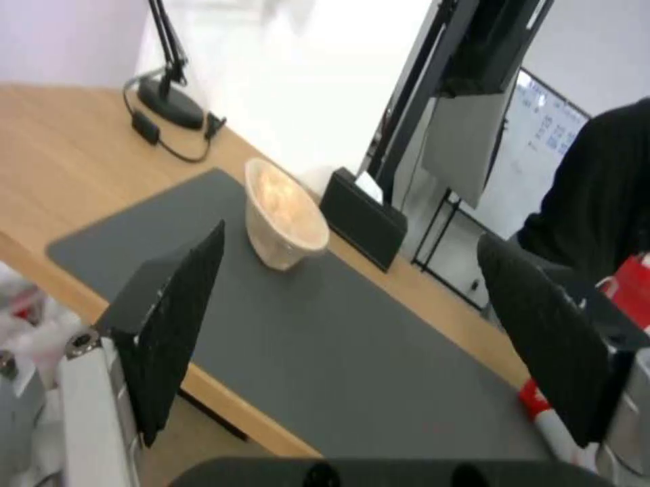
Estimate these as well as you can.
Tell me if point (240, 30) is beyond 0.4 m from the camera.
Yes.
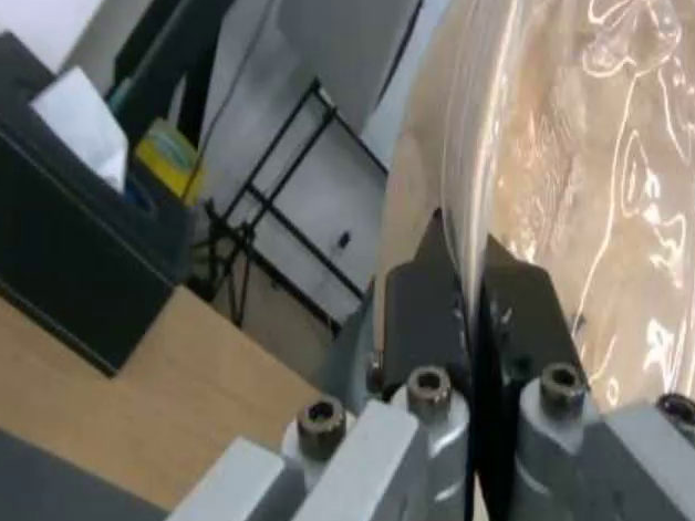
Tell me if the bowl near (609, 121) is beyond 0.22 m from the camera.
No.
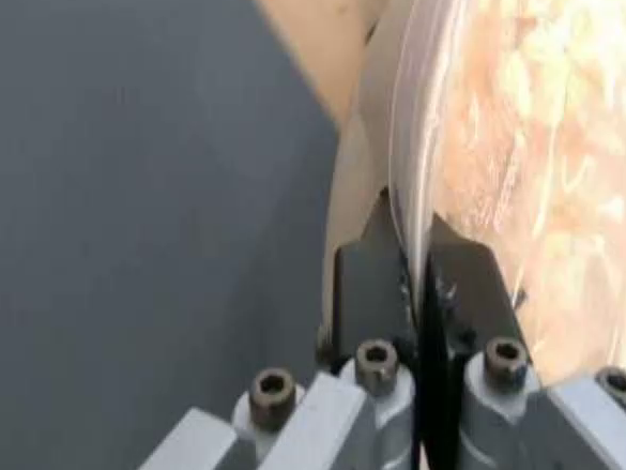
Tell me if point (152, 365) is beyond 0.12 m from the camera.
Yes.
